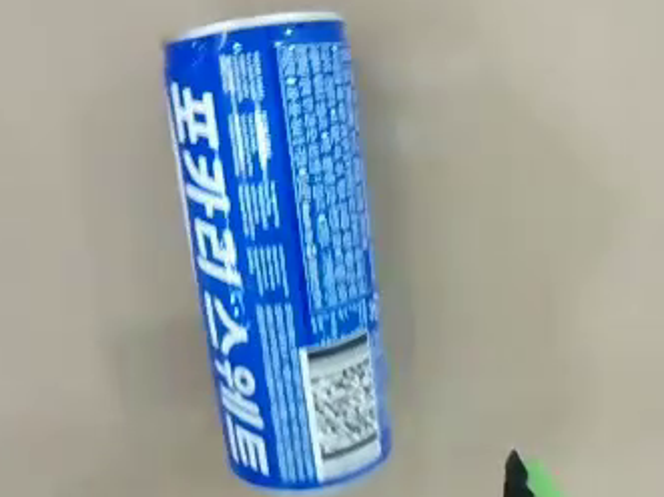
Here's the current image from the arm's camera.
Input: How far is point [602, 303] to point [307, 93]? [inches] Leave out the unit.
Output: 5.3
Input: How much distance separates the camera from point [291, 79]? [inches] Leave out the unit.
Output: 7.1
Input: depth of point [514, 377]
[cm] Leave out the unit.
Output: 25.0
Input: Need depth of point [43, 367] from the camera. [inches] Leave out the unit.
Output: 9.4
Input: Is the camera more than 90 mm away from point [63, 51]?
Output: yes
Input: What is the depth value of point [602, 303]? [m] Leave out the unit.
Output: 0.246
